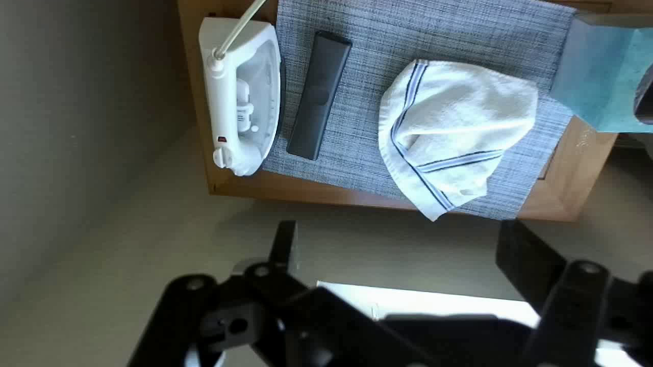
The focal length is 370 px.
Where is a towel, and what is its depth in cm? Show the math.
Position in the image: (456, 111)
Edge pixels: (402, 191), (486, 68)
Size in pixels = √((486 - 402)² + (191 - 68)²) = 149 px
Real size ≈ 22.5 cm
Depth = focal length × real size / size in pixels = 370 × 22.5 / 149 = 55.9 cm
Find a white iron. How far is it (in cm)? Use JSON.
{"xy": [252, 70], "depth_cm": 51.0}
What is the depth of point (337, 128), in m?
0.597
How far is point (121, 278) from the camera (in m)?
0.620
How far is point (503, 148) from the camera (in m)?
0.566
